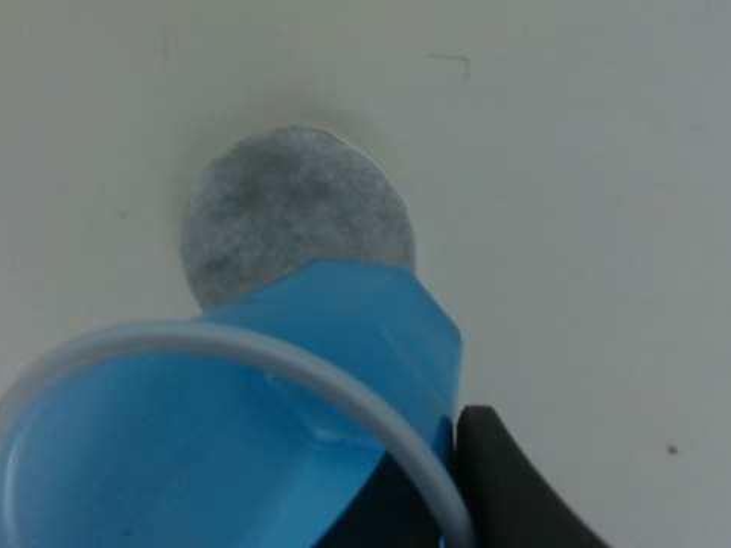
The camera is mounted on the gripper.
(1) Camera-wise, the spot at (314,500) or the spot at (530,32), which is closer?
Solution: spot at (314,500)
(2) Can you tell how far the cup mat is from the camera (m)? No need to be exact. Leave out the unit.
Solution: 0.25
